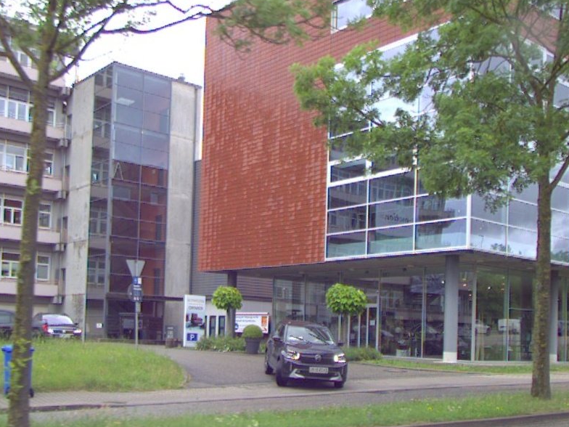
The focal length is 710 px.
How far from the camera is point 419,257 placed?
3184 centimetres

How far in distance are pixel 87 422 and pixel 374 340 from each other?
2614 centimetres

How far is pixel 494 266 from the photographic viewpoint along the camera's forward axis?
35.5 metres

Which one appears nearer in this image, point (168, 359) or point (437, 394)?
point (437, 394)

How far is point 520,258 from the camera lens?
31.8 m

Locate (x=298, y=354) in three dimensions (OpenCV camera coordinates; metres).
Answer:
(0.36, 3.49, 18.45)

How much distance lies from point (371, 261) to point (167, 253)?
1067 inches

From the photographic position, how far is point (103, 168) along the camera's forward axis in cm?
6377

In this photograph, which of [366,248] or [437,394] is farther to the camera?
[366,248]

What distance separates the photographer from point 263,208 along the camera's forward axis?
3530cm

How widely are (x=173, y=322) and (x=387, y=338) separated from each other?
2403 cm

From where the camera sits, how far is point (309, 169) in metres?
33.3

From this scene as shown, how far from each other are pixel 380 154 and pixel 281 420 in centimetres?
607

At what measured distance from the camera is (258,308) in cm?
5103

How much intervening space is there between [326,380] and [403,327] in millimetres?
22076

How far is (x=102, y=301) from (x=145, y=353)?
34.5m

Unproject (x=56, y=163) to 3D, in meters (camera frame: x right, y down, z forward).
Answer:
(-19.61, -4.25, 60.75)

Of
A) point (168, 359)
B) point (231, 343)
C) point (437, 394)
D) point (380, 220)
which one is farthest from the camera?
point (231, 343)

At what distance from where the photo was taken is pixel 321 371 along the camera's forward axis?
1843cm

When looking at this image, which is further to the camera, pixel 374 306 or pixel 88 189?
pixel 88 189

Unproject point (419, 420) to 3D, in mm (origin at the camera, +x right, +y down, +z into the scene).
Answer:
(2021, 2986, 10733)

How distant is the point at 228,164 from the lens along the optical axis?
3759cm

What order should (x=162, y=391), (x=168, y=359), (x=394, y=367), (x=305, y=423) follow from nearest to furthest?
(x=305, y=423), (x=162, y=391), (x=168, y=359), (x=394, y=367)
